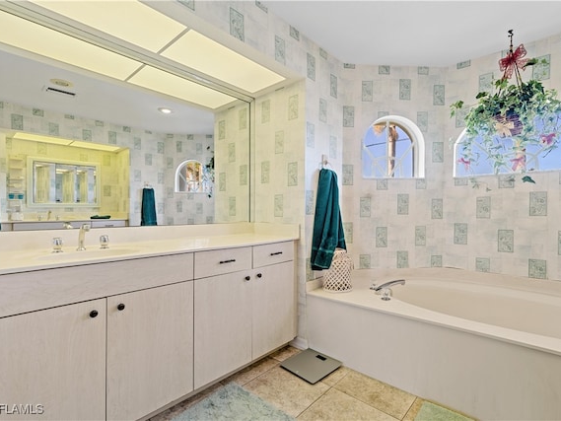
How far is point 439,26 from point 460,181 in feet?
4.32

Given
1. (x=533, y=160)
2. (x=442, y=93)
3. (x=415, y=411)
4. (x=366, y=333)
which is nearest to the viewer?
(x=415, y=411)

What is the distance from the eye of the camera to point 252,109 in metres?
2.58

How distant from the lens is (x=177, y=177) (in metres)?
2.17

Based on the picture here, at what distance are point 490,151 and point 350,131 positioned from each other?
1215mm

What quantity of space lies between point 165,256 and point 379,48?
7.63 ft

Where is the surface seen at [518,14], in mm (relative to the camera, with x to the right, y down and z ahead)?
(1653, -1364, 1928)

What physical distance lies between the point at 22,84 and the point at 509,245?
3.54 m

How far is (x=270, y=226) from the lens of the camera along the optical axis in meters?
2.45

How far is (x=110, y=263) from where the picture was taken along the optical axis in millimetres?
1287

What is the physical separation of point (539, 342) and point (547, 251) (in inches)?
48.1

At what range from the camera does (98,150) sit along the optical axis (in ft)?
6.00

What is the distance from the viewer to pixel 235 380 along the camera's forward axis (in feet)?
6.05

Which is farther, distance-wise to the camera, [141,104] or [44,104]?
[141,104]

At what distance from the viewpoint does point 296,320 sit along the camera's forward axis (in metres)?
2.26

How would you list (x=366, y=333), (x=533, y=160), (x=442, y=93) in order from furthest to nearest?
(x=442, y=93) > (x=533, y=160) > (x=366, y=333)

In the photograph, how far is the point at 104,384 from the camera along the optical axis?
1.27 metres

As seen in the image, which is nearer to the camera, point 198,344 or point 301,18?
point 198,344

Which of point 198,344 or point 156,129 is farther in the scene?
point 156,129

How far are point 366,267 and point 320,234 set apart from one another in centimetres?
77

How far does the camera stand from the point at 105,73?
1.85 m

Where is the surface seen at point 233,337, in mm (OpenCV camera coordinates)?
(-290, 784, 1775)

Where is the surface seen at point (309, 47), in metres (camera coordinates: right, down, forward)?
(0.23, -1.29, 2.26)
